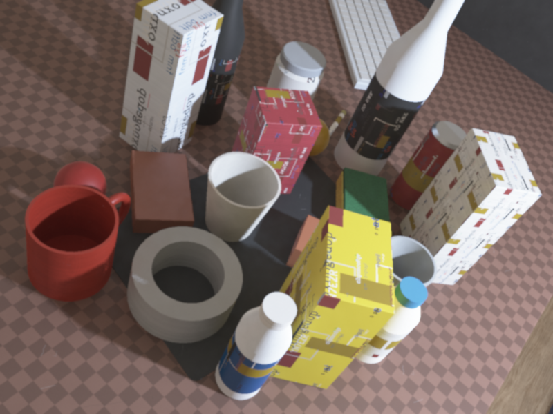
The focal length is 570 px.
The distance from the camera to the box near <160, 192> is 67.6 centimetres.
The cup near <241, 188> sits 71.1 centimetres from the camera.
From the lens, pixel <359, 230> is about 53.6 centimetres away.
